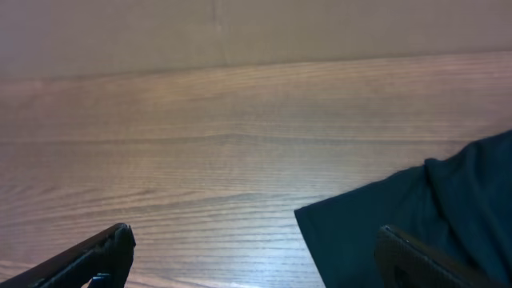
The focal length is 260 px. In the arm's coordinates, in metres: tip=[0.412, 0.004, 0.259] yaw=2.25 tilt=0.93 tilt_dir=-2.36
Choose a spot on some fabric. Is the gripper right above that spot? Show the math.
Fabric: at (443, 199)
Where the gripper would land: (284, 268)
Error right in the image ≈ 0.192 m
Error up in the image ≈ 0.071 m
Image right, in the arm's axes = (cos(yaw), sin(yaw)) = (cos(2.25), sin(2.25)) = (-0.628, 0.778)
Image up, in the arm's axes = (-sin(yaw), cos(yaw)) = (-0.778, -0.628)
Move = error right × image right + error up × image up = 0.192 × (-0.628, 0.778) + 0.071 × (-0.778, -0.628) = (-0.176, 0.105) m
New position = tip + move = (0.412, 0.004) + (-0.176, 0.105) = (0.236, 0.109) m
Distance to move = √((-0.176)² + 0.105²) = 0.205 m
Lined up (within 0.02 m)? 0.205 ≥ 0.02, so no
